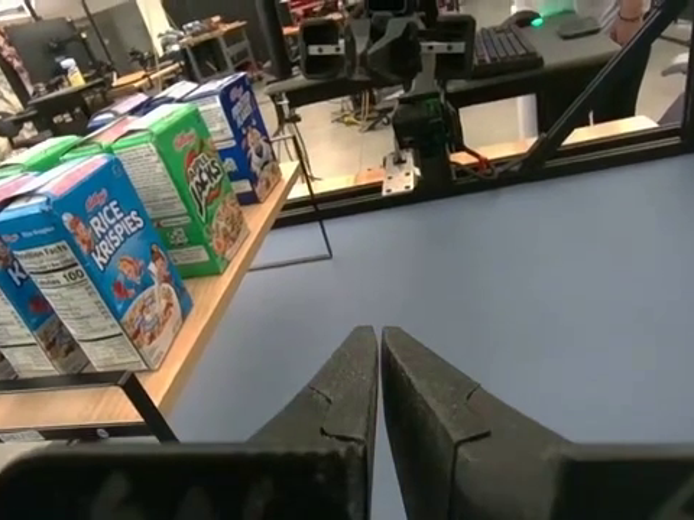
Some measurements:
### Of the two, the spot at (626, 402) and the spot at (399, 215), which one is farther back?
The more distant is the spot at (399, 215).

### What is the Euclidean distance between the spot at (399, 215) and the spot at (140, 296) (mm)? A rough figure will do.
Roughly 489 millimetres in a straight line.

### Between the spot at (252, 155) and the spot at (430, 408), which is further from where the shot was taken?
That would be the spot at (252, 155).

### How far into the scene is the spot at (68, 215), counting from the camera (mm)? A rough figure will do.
Somewhere near 244 millimetres.

